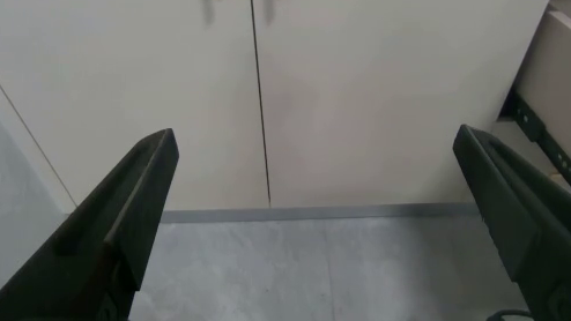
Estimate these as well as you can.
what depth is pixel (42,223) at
722mm

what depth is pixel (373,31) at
533mm

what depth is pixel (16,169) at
655mm

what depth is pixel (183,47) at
542mm

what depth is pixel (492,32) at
538mm

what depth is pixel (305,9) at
509mm

